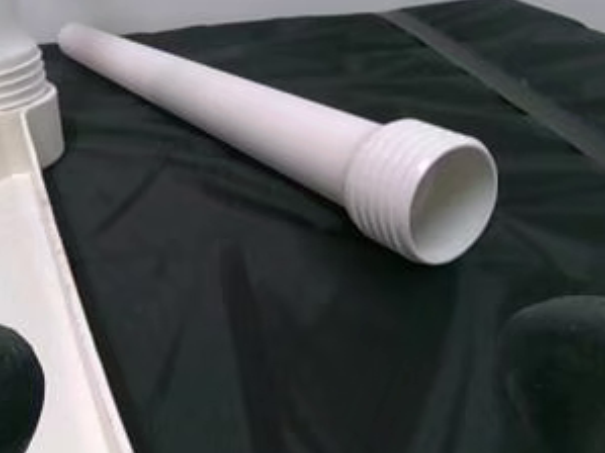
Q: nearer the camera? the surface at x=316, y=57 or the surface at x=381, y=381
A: the surface at x=381, y=381
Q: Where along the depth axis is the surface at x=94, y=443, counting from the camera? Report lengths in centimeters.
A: 23.6 centimeters
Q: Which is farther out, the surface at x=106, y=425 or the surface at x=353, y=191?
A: the surface at x=353, y=191
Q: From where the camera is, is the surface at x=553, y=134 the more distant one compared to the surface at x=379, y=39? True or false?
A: false
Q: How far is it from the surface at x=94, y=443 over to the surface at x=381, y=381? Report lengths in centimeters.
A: 9.5 centimeters
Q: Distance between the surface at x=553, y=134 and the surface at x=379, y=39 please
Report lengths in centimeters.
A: 18.8 centimeters
